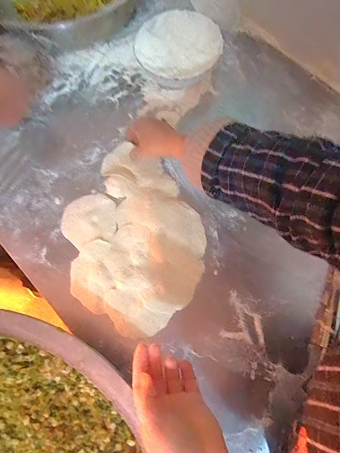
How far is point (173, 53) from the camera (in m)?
0.55
